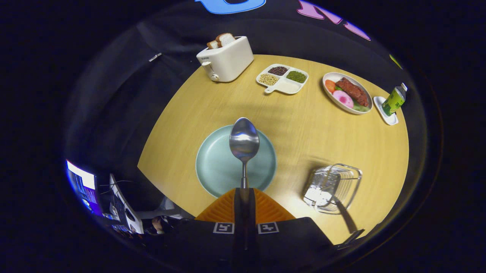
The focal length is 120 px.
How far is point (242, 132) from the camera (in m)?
0.166
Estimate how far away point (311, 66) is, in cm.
38.7
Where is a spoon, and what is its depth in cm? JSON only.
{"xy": [243, 135], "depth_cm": 16.4}
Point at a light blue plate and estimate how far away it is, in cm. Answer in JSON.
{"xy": [218, 166], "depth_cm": 31.0}
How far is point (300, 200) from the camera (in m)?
0.234
